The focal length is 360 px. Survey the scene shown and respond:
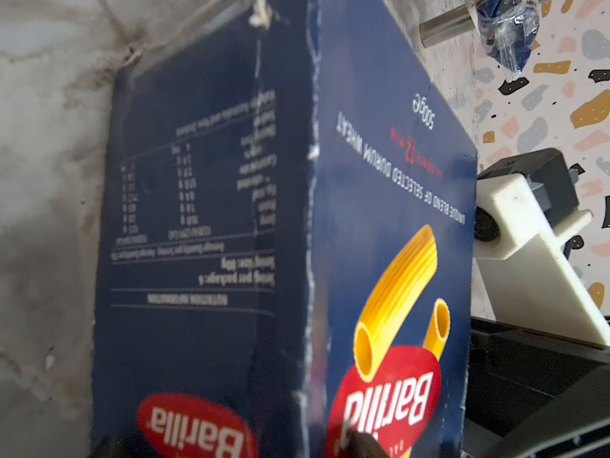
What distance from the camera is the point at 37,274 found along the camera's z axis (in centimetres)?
8.1

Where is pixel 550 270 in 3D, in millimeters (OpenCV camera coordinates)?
(104, 18, 179)

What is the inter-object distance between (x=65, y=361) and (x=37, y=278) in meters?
0.022

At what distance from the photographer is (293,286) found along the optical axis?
0.069 m

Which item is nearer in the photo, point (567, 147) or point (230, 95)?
point (230, 95)

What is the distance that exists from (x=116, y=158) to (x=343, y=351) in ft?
0.252

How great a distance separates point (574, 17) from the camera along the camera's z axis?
73.8cm

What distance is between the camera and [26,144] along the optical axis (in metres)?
0.082

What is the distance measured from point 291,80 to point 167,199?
0.129 ft

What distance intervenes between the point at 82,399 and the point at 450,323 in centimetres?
13.0

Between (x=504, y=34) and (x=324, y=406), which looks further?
(x=504, y=34)

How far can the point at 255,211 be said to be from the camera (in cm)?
7.3

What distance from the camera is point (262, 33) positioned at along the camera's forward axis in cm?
7.2

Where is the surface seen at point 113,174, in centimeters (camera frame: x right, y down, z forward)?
(-5.5, -1.4, 9.6)

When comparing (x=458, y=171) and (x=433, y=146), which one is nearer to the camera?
(x=433, y=146)

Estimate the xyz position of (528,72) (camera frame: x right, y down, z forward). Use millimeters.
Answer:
(395, -265, 760)

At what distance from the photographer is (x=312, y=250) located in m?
0.069

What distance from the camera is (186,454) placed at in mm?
74

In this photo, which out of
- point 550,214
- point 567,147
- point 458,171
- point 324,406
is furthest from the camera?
point 567,147

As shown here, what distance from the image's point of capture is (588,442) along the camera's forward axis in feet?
0.441

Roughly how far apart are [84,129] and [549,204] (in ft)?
0.614

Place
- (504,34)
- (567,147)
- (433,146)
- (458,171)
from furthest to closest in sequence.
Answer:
1. (567,147)
2. (504,34)
3. (458,171)
4. (433,146)
